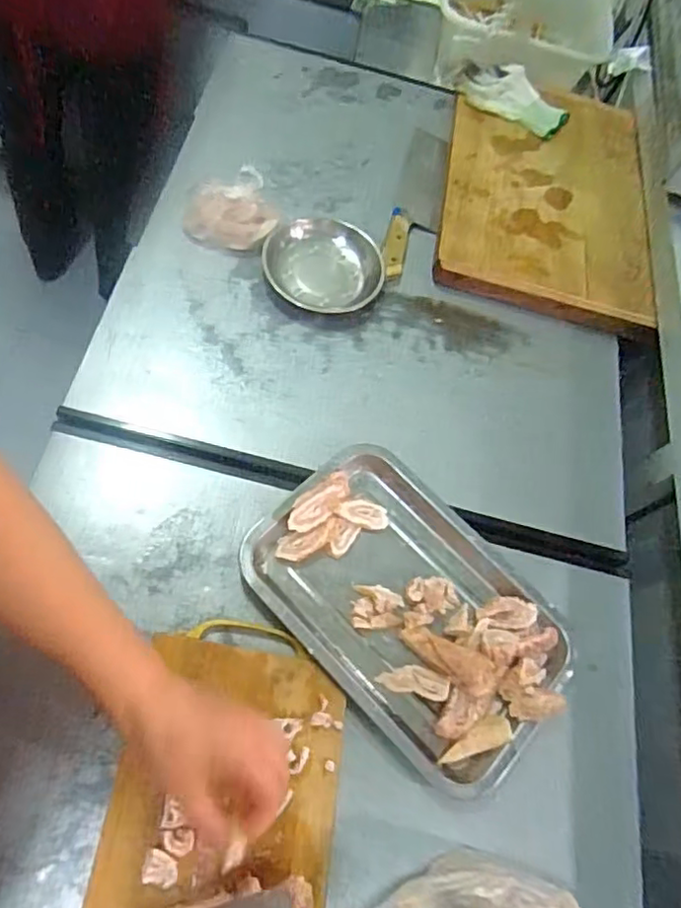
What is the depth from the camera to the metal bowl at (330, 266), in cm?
75.5
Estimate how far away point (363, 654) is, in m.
0.572
